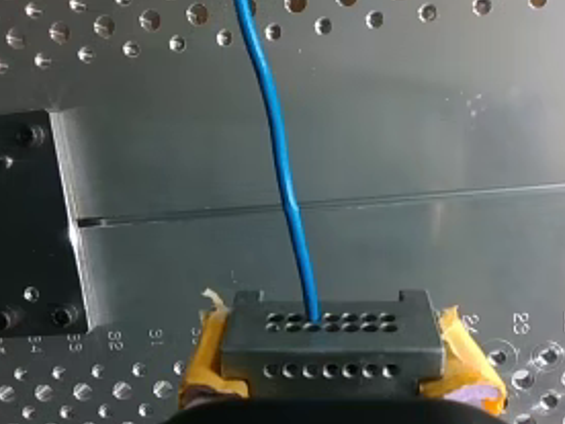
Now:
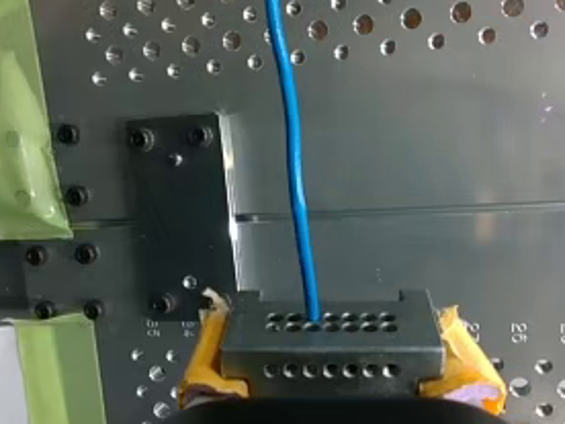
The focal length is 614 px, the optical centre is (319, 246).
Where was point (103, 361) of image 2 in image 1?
out of view
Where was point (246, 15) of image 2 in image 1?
[74, 5]
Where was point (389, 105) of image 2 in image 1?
[231, 99]
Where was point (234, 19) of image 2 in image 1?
[61, 9]
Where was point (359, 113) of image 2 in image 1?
[200, 108]
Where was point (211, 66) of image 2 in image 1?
[40, 60]
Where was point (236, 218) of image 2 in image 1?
[78, 222]
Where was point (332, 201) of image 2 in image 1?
[179, 201]
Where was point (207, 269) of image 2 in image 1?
[50, 279]
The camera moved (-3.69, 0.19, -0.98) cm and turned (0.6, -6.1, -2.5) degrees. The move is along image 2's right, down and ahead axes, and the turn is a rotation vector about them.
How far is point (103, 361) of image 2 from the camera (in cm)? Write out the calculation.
In image 1: out of view, so can't triangulate
Depth by eye: about 33.0 cm
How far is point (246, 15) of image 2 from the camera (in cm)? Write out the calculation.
In image 1: (74, 5)
Lens distortion: small
With the camera's turn undone = (74, 5) rotated by (-0.6, 6.1, 2.5) degrees = (158, 12)
Parallax in x = 158 - 246 = -88 px
Pixels from centre = 158 - 319 = -161 px
Depth = (focal length * move right - pixels from centre * move ahead) / parallax = (614 * (-3.69) - (-161) * (-0.98)) / (-88) = (-2265.66 - 157.78) / (-88) = -2423.44 / (-88) = 27.5 cm
